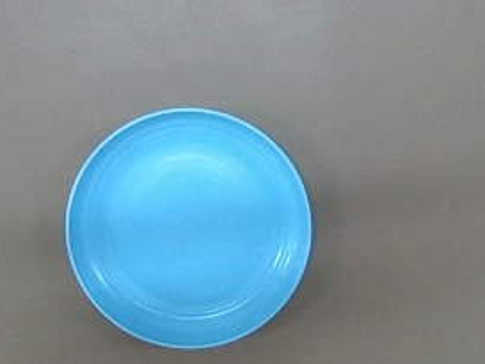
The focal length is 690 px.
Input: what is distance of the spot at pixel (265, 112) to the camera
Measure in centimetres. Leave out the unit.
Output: 56.7
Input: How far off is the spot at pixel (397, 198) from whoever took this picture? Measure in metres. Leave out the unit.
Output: 0.580
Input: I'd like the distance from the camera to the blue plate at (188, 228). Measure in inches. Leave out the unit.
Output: 22.6
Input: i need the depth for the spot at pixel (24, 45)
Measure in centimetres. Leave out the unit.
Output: 55.4
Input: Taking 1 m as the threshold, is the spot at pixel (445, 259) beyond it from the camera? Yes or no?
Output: no
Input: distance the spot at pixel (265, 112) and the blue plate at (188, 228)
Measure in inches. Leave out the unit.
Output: 4.5
